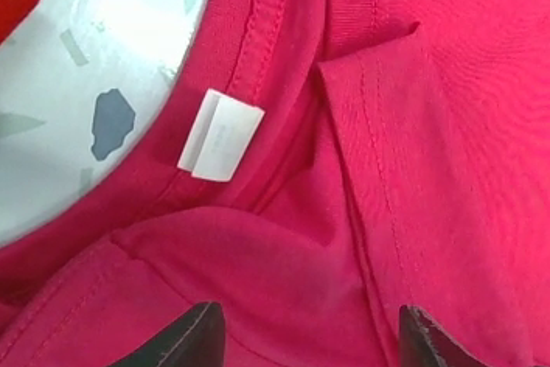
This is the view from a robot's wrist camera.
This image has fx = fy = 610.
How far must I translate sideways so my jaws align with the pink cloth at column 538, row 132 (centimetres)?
Right: 9.7cm

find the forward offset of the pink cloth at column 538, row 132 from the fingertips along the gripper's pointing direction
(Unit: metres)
~0.126m

